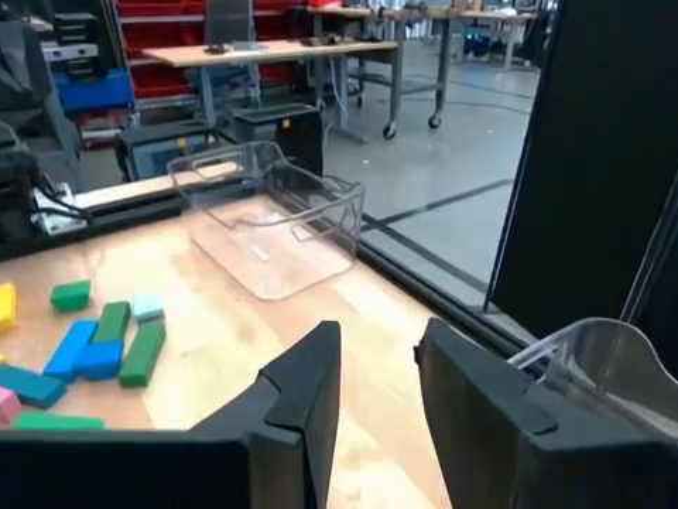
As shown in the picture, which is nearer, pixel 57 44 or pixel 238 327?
pixel 57 44

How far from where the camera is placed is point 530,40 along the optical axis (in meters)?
5.518

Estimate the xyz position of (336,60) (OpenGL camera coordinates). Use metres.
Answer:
(-0.020, 1.833, -4.320)

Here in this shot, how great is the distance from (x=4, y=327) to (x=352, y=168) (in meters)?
3.120

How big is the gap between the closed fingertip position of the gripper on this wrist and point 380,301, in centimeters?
42.4

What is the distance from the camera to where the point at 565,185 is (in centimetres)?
143.4

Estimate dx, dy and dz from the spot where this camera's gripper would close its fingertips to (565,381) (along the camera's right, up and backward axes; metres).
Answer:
(0.155, -0.073, -0.223)

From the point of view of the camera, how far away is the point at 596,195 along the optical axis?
4.393 ft

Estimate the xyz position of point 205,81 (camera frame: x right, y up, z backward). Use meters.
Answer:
(-0.972, 1.259, -3.327)

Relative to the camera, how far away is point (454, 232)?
2.590 m

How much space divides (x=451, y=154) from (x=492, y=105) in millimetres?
1737

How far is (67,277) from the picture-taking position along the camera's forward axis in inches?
22.54

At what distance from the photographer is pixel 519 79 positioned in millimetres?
5613

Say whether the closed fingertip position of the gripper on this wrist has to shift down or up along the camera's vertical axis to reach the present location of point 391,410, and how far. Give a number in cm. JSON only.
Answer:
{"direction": "down", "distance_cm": 11.6}

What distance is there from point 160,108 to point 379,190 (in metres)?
2.497

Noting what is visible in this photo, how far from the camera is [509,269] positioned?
1758mm

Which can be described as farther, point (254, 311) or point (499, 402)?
point (254, 311)

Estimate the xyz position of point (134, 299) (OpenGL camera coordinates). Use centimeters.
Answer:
(-22.5, -4.9, -50.2)

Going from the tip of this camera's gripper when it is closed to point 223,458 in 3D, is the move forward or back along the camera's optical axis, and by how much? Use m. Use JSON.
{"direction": "back", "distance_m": 0.074}

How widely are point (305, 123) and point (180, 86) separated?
246.0 cm

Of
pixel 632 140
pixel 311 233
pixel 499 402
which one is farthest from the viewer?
pixel 632 140

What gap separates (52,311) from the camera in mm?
510

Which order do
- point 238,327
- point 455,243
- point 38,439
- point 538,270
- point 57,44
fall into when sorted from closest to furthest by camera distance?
point 38,439 → point 57,44 → point 238,327 → point 538,270 → point 455,243

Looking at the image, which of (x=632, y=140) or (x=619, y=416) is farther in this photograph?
(x=632, y=140)

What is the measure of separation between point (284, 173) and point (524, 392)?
715 millimetres

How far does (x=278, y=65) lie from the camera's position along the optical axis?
506.0 cm

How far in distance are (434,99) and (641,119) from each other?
4335 millimetres
